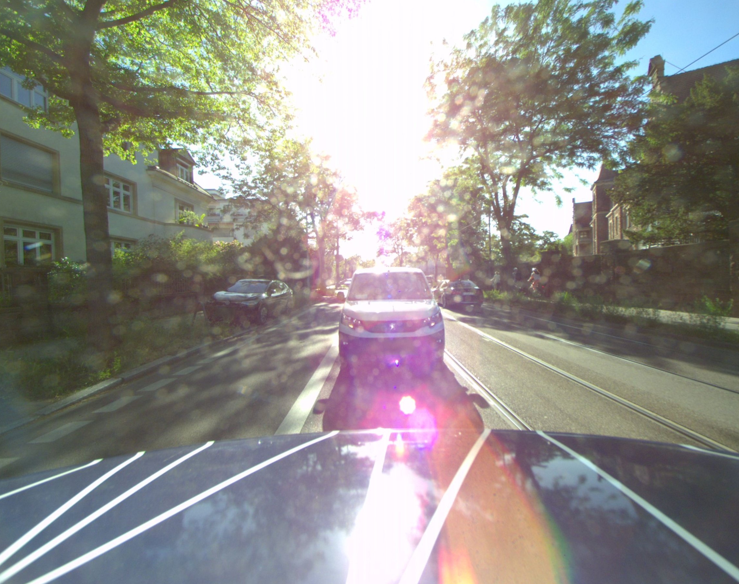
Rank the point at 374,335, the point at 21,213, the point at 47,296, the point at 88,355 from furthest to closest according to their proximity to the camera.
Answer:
the point at 21,213 → the point at 47,296 → the point at 88,355 → the point at 374,335

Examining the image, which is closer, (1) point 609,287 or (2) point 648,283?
(2) point 648,283

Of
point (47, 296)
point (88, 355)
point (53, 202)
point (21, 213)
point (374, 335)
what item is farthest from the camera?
point (53, 202)

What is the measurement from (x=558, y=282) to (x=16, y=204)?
79.8 ft

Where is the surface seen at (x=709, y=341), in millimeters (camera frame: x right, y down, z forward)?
(7324, 1065, 5912)

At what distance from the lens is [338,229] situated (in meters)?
39.9

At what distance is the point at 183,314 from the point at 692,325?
645 inches

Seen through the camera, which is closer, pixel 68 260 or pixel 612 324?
pixel 612 324

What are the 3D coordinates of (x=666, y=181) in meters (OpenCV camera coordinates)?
(13.26, -4.90, 12.14)

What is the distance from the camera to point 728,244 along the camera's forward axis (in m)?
7.90

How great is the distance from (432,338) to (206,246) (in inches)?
761

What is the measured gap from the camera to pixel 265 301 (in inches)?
424

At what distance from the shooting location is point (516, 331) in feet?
28.6

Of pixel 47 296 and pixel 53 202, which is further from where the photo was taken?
pixel 53 202

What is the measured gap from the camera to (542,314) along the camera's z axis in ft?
37.4

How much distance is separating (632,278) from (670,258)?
169cm

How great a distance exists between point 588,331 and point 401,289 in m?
6.03

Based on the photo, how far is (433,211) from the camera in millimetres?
24622

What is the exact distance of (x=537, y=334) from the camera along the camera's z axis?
321 inches

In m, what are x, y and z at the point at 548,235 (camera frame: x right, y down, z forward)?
(45.09, -14.15, 70.74)

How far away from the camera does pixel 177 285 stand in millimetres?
13542

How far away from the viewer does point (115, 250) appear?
16236 mm

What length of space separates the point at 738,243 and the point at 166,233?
2606 cm
